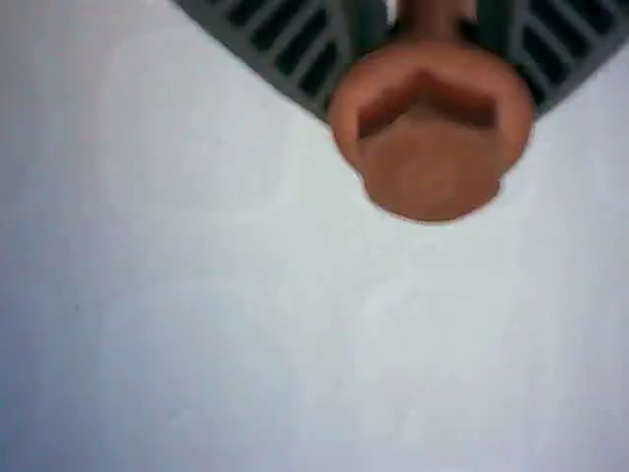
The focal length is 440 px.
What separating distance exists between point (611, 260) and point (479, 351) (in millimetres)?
86

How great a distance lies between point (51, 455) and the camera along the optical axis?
30.4cm

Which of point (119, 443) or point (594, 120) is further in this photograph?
point (119, 443)

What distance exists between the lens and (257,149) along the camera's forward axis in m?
0.234

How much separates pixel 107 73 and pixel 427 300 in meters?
0.209

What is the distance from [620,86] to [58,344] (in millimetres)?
343

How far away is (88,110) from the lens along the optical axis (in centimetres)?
23.4

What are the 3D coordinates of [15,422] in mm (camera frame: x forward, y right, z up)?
(299, -202, -126)

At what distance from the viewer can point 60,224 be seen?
0.835 ft

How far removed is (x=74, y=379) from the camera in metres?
0.285

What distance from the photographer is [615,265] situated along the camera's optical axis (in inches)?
9.36

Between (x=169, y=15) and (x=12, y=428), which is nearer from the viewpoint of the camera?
(x=169, y=15)

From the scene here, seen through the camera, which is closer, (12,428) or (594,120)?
(594,120)

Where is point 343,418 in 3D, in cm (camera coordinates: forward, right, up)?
(27.9, 1.8, -11.4)

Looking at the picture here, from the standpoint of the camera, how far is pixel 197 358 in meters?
0.274

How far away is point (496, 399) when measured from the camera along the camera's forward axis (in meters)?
0.267

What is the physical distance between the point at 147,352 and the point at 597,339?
0.866 feet
